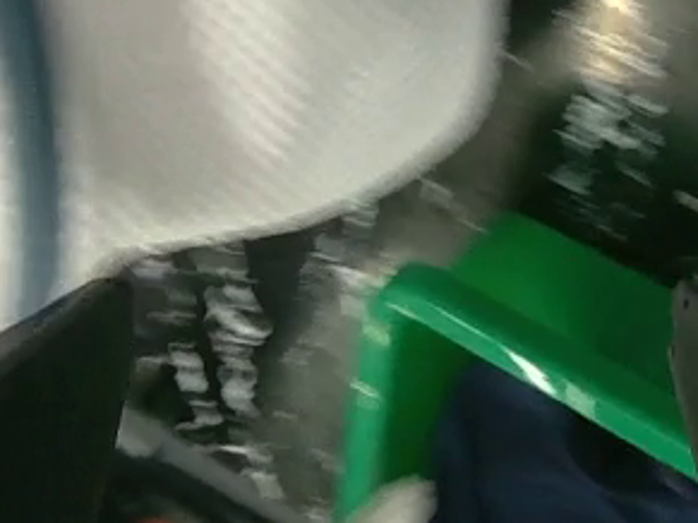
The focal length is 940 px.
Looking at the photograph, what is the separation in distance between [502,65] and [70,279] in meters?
0.136

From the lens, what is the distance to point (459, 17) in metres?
0.215

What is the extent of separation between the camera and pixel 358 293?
14.54 inches

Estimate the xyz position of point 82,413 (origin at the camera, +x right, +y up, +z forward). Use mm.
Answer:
(-36, -20, 131)

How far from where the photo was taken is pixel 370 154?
0.228 metres

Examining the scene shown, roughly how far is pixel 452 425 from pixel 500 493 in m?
0.024

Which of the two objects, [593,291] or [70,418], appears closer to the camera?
[70,418]

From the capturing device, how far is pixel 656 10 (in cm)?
22.7

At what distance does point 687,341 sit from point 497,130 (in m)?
0.149

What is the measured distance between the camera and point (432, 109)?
229 mm

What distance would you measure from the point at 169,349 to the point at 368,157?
0.289m

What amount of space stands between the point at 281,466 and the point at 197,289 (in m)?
0.113

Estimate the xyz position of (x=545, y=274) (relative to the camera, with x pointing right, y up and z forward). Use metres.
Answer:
(0.056, -0.004, 0.266)

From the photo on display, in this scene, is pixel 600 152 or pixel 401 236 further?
pixel 401 236

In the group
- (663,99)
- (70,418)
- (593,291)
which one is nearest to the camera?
(70,418)

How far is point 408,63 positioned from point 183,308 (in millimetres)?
268

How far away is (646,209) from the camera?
0.265 meters

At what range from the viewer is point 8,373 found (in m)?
0.109

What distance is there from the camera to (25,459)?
112 millimetres

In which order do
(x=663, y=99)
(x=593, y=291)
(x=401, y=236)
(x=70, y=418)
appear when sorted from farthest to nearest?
(x=401, y=236) > (x=593, y=291) > (x=663, y=99) > (x=70, y=418)

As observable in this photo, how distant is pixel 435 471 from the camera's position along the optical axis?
0.293 m

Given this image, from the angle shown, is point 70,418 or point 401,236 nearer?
point 70,418

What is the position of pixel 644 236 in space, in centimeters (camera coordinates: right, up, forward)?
(8.6, 0.7, 27.1)
